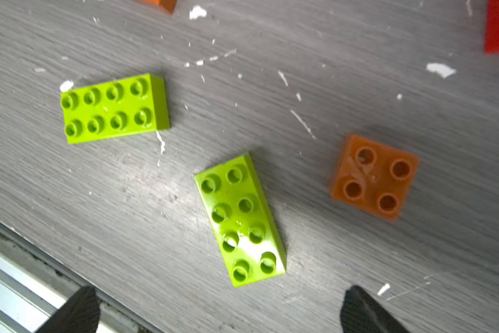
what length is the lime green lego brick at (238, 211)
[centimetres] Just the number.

6.2

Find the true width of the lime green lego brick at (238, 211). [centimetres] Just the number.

3.3

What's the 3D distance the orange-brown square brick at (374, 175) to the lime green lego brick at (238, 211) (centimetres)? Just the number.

7.0

